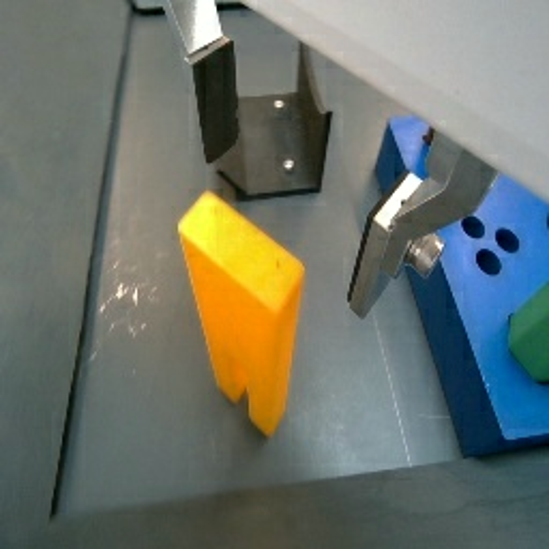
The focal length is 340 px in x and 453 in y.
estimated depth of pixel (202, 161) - 36.9 cm.
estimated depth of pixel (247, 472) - 24.1 cm.
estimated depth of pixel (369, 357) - 27.7 cm.
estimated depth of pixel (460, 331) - 23.9 cm.
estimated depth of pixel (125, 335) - 28.4 cm.
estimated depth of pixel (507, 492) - 20.7 cm.
